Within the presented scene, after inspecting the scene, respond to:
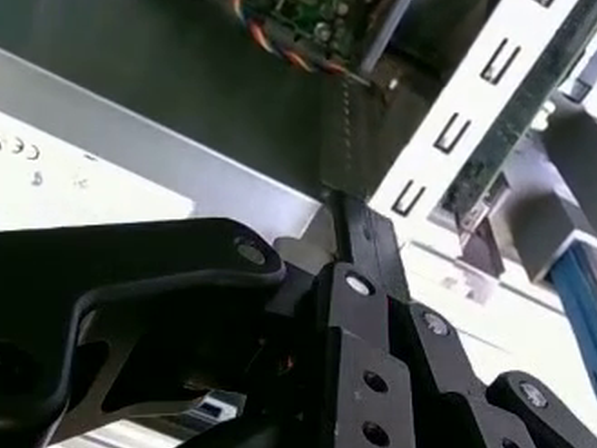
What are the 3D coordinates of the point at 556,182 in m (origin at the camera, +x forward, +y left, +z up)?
(0.376, -0.136, 0.022)

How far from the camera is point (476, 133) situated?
0.626 ft

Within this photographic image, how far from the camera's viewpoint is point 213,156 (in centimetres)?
21.5

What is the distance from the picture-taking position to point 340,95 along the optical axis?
31.6 cm

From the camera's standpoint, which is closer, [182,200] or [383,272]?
[383,272]

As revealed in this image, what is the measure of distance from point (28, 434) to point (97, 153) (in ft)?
0.518

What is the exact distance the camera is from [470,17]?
0.190 meters

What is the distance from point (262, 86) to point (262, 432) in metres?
0.207

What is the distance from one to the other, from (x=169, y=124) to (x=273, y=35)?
0.136 meters

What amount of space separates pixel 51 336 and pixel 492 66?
0.139 metres

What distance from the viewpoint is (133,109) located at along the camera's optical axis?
0.211m

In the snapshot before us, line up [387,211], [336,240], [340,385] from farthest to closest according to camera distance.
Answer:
[387,211] > [336,240] > [340,385]

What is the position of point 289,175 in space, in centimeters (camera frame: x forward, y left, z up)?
(22.5, 0.3, 1.5)

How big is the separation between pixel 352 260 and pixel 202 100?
0.122m

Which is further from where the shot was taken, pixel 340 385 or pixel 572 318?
pixel 572 318

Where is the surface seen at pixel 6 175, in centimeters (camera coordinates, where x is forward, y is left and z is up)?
(22.0, 8.8, 1.5)

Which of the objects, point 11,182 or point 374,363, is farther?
point 11,182

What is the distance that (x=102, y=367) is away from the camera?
0.095m

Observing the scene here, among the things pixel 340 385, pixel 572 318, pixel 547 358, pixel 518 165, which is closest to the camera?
pixel 340 385

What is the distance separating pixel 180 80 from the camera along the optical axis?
24.4cm

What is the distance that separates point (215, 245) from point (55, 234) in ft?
0.081

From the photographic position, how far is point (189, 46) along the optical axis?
10.73 inches

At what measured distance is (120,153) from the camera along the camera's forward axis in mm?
215
